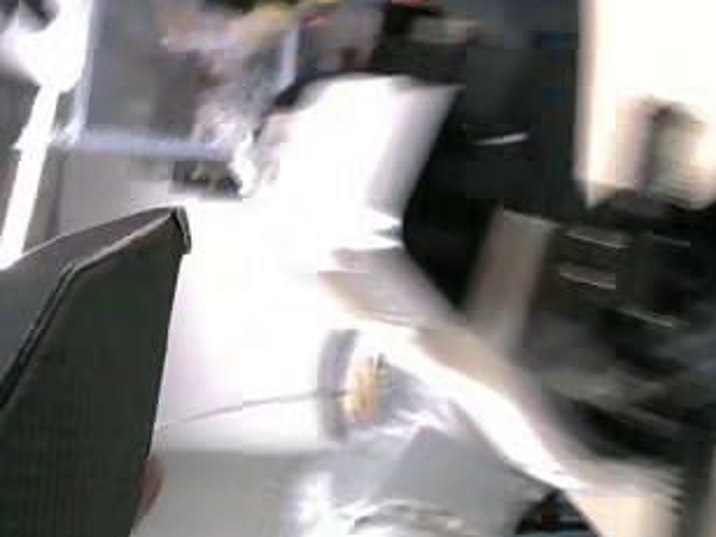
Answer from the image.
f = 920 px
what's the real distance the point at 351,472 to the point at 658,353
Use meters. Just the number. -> 0.116
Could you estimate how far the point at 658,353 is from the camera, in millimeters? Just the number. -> 175
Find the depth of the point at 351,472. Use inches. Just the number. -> 10.5
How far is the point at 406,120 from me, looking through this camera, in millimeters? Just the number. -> 162
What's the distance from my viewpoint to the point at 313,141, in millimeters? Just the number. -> 173
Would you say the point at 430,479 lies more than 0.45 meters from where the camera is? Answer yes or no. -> No.
